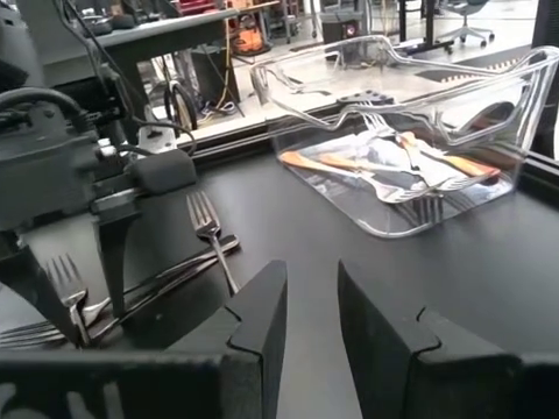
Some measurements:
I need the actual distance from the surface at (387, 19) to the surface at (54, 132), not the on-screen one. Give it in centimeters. 505.3
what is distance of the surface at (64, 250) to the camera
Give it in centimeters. 36.0
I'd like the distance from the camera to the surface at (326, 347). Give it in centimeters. 22.4
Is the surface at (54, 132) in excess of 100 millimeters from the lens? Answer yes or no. yes
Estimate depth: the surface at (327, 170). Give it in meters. 0.387
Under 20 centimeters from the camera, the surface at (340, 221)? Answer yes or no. no
